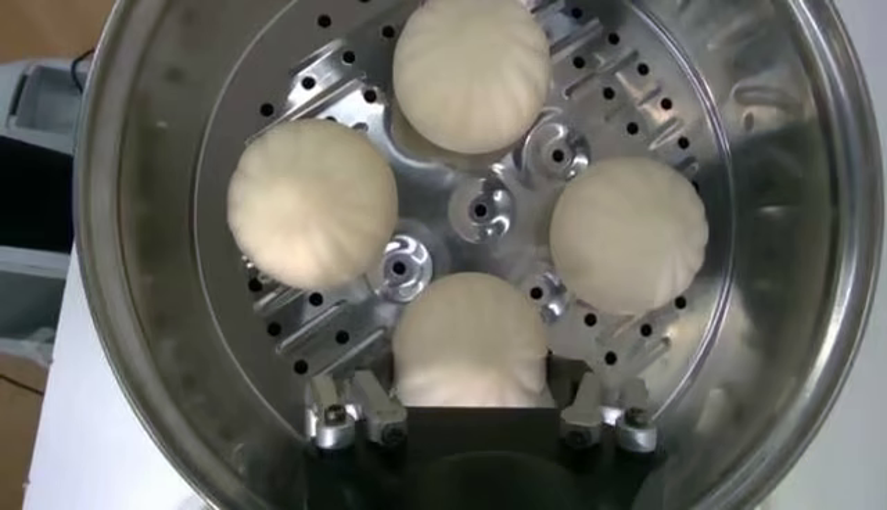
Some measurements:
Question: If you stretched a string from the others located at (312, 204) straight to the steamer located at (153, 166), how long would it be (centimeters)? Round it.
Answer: 6 cm

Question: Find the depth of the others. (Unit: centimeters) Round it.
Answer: 20 cm

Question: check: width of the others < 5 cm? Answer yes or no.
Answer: no

